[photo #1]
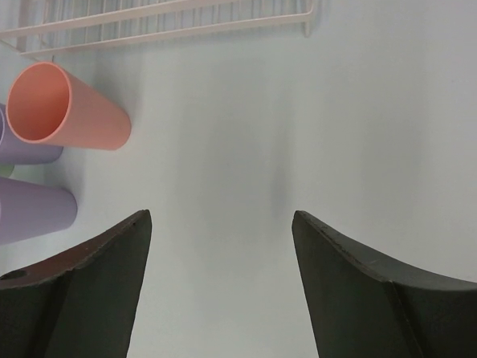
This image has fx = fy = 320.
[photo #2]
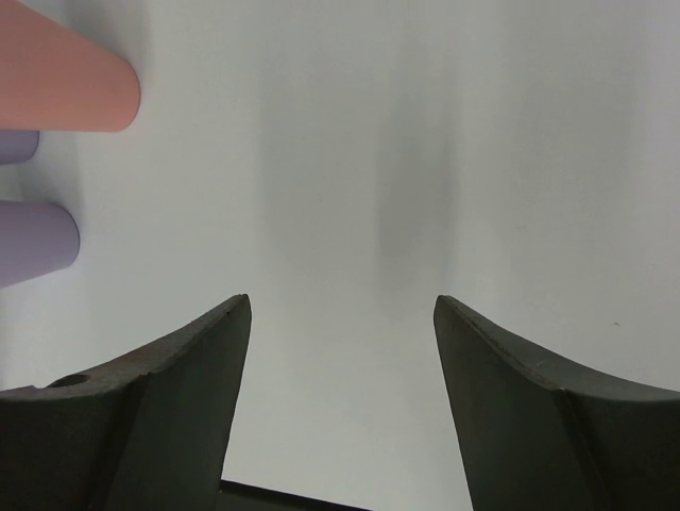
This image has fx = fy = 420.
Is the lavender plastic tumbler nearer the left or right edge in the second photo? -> left
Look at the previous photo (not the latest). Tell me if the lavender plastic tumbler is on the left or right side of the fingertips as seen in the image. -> left
